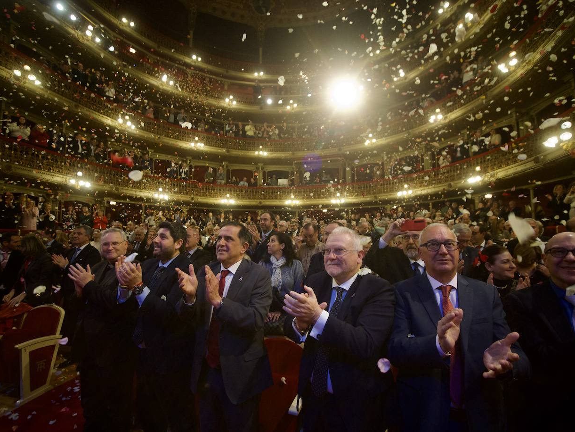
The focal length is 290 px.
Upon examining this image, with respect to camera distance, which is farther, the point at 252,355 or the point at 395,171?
the point at 395,171

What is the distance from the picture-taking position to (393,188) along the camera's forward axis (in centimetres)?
1632

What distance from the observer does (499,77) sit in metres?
11.1

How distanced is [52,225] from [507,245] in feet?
41.2

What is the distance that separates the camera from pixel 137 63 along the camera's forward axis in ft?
53.9

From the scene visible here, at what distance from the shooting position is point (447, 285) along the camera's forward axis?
1776 millimetres

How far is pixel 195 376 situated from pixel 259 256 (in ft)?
7.84

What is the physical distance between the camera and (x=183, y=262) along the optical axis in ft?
9.04

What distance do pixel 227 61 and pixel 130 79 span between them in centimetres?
718

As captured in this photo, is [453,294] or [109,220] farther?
[109,220]

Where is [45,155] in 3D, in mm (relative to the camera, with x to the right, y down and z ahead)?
(-9594, -2382, 11741)

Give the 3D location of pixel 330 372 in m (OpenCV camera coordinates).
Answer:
(0.25, 0.91, 1.70)

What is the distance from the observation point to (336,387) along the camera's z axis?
1.65 metres

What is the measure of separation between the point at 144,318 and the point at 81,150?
14.0 meters

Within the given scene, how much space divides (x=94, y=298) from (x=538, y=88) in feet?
47.2

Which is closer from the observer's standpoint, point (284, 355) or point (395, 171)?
point (284, 355)

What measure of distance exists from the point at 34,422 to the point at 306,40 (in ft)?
77.9

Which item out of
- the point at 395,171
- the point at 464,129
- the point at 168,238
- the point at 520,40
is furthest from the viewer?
the point at 395,171

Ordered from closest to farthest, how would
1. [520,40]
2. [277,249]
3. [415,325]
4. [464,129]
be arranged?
[415,325] < [277,249] < [520,40] < [464,129]

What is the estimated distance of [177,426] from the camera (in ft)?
7.71

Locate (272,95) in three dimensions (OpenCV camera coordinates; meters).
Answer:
(-1.03, -8.61, 20.94)

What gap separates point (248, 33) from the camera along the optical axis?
70.8 feet

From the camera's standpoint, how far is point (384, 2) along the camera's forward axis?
17916 mm
